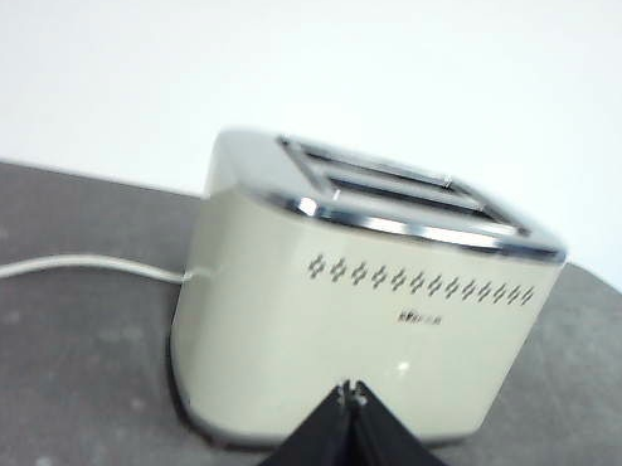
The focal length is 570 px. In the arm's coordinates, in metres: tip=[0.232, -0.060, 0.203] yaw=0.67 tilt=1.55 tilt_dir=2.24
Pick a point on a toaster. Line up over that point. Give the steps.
Toaster: pixel (354, 323)
Going straight down, the gripper lands: below the image
Gap right in the image ≈ 0.024 m
Gap up in the image ≈ 0.196 m
Image right, in the arm's axes = (cos(yaw), sin(yaw)) = (cos(0.67), sin(0.67)) = (0.784, 0.621)
Image up, in the arm's axes = (-sin(yaw), cos(yaw)) = (-0.621, 0.784)
Move = gap right × image right + gap up × image up = 0.024 × (0.784, 0.621) + 0.196 × (-0.621, 0.784) = (-0.103, 0.169) m
New position = tip + move = (0.232, -0.060) + (-0.103, 0.169) = (0.129, 0.109) m
Distance to move = √((-0.103)² + 0.169²) = 0.198 m
Already lined up (within 0.02 m)? 0.198 ≥ 0.02, so no
